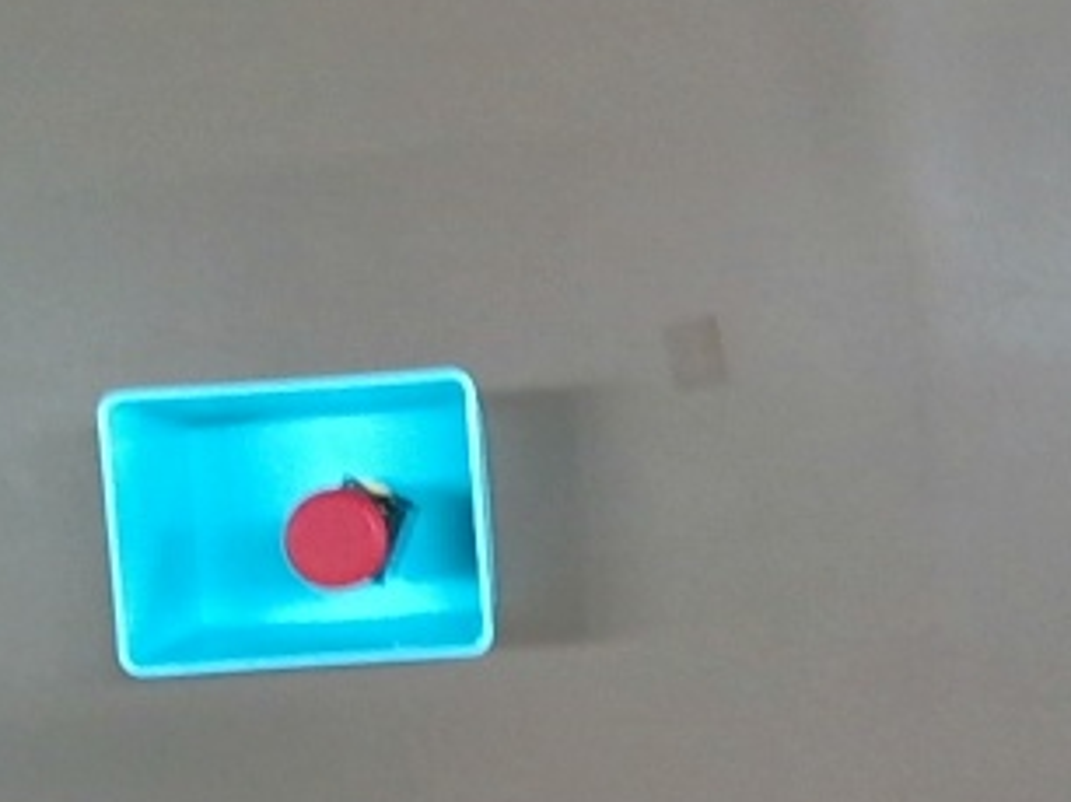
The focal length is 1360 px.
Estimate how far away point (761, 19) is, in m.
0.576
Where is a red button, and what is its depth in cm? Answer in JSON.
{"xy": [337, 530], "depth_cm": 50.5}
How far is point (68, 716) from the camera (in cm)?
58.7
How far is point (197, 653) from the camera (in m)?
0.534
